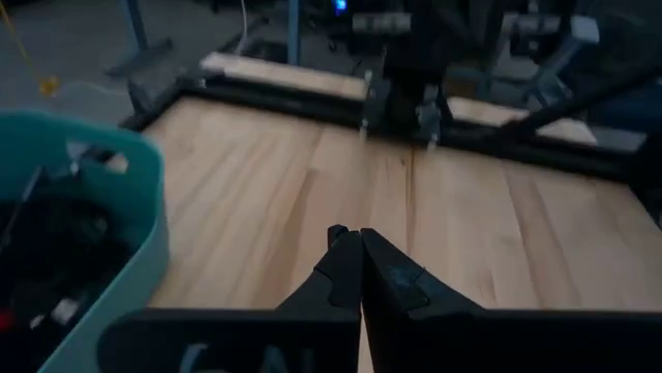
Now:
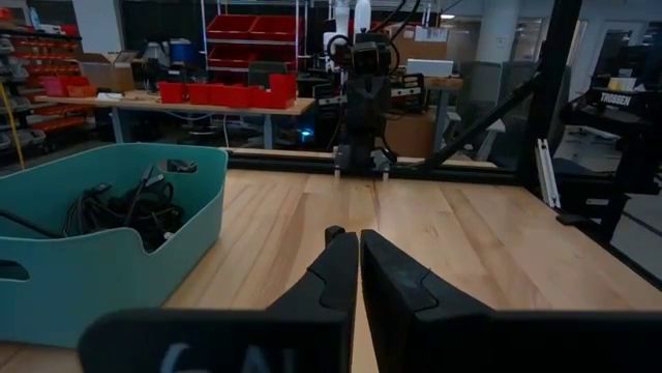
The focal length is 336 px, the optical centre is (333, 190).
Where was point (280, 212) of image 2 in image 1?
[270, 213]
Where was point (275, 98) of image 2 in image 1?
out of view
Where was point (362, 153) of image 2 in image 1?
[404, 106]
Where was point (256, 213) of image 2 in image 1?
[233, 212]
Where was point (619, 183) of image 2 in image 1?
out of view
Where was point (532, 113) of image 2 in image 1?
out of view
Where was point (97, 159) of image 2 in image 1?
out of view
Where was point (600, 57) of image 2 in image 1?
out of view
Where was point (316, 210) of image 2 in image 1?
[321, 214]
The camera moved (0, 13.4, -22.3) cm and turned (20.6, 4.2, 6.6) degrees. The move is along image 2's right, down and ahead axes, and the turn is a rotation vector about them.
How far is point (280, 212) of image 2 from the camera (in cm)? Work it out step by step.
Same point in image 1: (270, 213)
Lens distortion: small
With the camera's turn undone = (270, 213) rotated by (-20.6, -4.2, -6.6) degrees = (247, 355)
Parallax in y = 355 - 212 = 143 px
Pixels from centre = 355 - 190 = 165 px
Depth = (focal length × move down - pixels from centre × move ahead) / parallax = (336 × 13.4 - 165 × (-22.3)) / 143 = (4502.4 - (-3679.5)) / 143 = 8181.9 / 143 = 57.2 cm
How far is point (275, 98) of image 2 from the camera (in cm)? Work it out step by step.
Same point in image 1: out of view, so can't triangulate
Depth by eye ≈ 216.8 cm
